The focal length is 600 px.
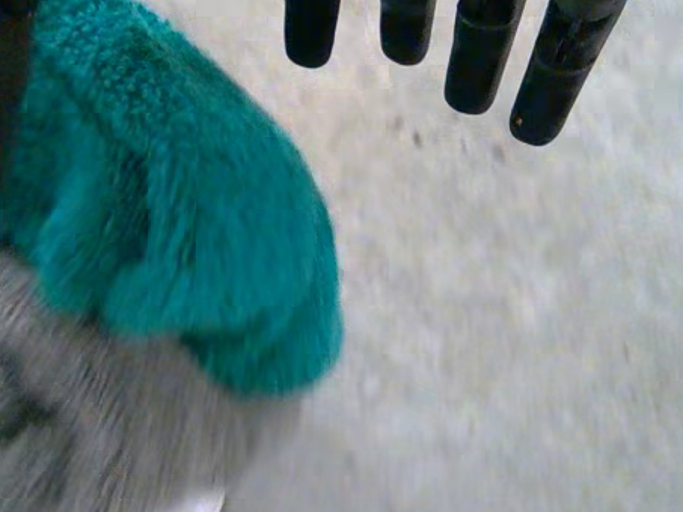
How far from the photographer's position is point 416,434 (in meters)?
0.596

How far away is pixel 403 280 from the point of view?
0.576 metres

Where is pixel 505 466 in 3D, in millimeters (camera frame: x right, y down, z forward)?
(163, 210, 599)

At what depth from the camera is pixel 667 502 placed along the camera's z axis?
0.600m

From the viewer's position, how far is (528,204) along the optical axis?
565mm

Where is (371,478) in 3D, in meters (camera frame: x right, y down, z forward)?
(0.031, 0.228, 0.605)

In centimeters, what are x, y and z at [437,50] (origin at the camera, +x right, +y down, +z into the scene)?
(8.5, -18.4, 54.7)

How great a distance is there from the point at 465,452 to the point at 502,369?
0.093 metres

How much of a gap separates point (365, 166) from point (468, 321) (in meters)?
0.177

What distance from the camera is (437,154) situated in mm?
561

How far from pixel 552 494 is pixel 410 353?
0.668 feet

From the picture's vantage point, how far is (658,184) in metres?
0.562

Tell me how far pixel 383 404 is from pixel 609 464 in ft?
0.747

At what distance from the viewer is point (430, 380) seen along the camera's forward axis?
588 mm

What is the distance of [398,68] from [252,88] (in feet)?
0.444

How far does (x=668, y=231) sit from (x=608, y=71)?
0.154 metres

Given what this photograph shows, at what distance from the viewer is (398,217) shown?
1.865ft

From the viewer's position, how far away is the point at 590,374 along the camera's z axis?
1.918ft
